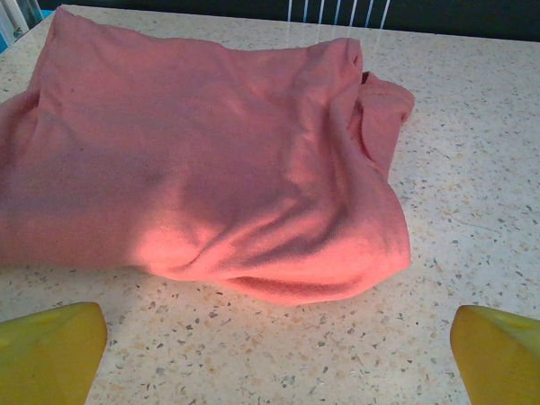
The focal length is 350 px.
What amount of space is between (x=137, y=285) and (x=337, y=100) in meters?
0.17

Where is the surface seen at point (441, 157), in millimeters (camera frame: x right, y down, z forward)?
(127, -34, 256)

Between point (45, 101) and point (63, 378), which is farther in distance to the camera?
point (45, 101)

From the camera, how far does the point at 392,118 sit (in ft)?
0.85

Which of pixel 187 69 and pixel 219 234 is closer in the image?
pixel 219 234

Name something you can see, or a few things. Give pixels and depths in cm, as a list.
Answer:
- pink t-shirt (209,161): 19.4 cm

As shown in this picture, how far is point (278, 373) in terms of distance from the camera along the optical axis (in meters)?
0.15

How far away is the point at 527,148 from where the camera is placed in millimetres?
269

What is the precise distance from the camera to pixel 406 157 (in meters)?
0.25

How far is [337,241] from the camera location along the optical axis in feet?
0.52

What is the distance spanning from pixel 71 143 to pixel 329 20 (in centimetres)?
32.8

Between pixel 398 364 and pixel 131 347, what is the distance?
0.12 metres

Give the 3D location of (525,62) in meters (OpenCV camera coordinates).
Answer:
(0.272, -0.149, 0.365)

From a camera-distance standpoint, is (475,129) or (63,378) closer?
(63,378)

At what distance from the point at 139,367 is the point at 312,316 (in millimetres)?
82

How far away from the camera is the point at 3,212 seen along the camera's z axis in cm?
16.4

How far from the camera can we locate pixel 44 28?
360 millimetres

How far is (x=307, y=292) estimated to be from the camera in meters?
0.17
